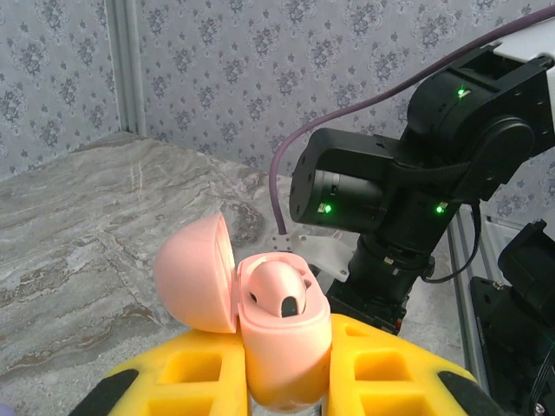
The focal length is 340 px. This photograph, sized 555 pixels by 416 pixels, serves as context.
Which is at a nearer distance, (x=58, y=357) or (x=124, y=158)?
(x=58, y=357)

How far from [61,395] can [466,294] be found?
0.478 m

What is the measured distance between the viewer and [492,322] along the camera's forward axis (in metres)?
0.391

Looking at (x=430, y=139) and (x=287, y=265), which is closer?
(x=287, y=265)

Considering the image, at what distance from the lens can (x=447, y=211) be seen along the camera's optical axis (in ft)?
0.740

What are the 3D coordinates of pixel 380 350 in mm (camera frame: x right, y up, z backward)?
(21, -29, -68)

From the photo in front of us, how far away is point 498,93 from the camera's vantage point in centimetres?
18.5

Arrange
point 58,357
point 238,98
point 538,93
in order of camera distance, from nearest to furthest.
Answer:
1. point 538,93
2. point 58,357
3. point 238,98

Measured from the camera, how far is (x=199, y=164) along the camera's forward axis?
0.669 meters

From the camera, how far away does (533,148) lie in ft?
0.663

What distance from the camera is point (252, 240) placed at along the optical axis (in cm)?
50.1

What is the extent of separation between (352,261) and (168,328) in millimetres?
214

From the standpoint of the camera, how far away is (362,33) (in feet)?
1.842

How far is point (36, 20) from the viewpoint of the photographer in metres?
0.543

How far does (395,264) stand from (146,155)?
558mm

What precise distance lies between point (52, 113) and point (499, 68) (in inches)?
26.81

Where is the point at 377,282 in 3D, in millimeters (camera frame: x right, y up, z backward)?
(80, -58, -265)

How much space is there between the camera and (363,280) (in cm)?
26.7

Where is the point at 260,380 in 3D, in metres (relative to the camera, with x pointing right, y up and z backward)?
(-0.003, -0.035, -0.069)

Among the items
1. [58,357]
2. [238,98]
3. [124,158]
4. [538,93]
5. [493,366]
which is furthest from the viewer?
[238,98]

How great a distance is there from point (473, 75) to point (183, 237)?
0.667 feet

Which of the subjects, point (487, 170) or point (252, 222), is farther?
point (252, 222)

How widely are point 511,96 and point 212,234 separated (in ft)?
0.637
